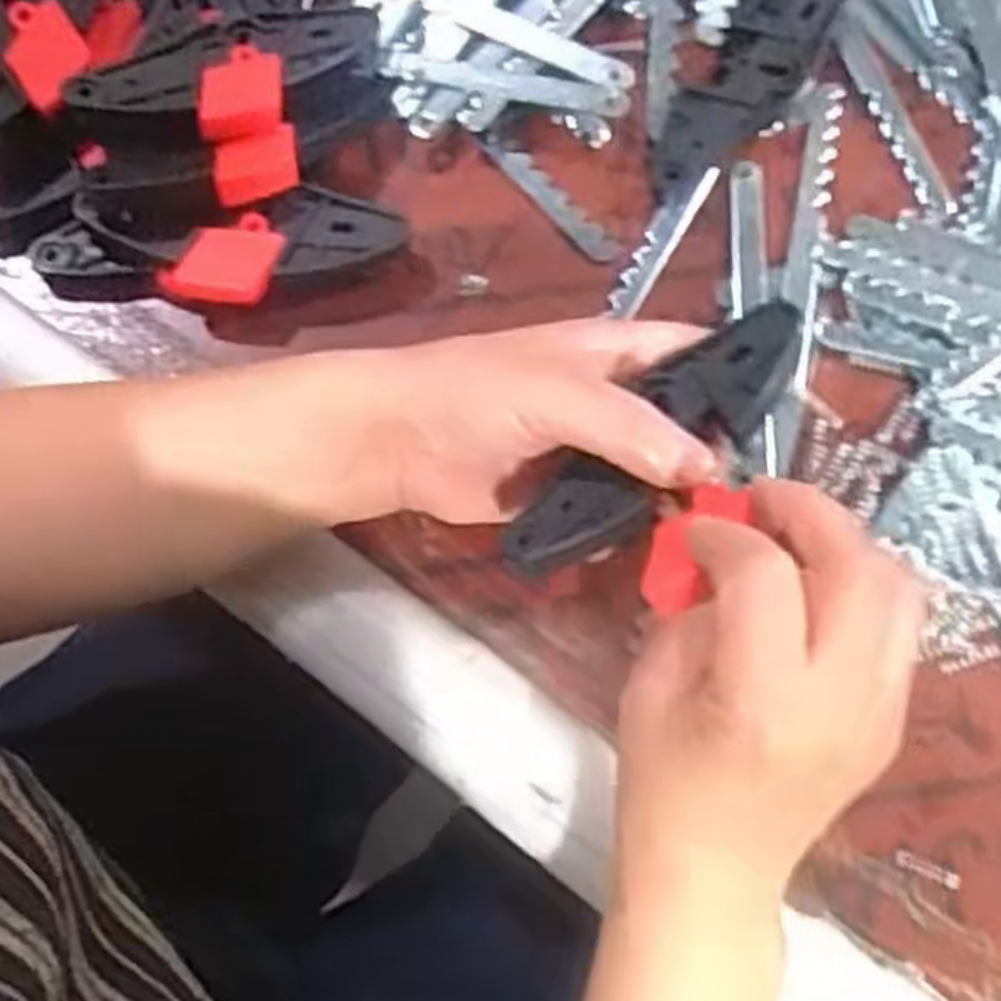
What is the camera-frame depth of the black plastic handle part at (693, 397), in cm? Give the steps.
Opposite edges: (504, 560), (800, 321)
Real size across the line of sight: about 12.3 cm
Size in pixels = sqrt((800 - 504)^2 + (560 - 321)^2) = 380 px
Focal length: about 1170 px
Depth = focal length * real size / size in pixels = 1170 * 12.3 / 380 = 37.9 cm
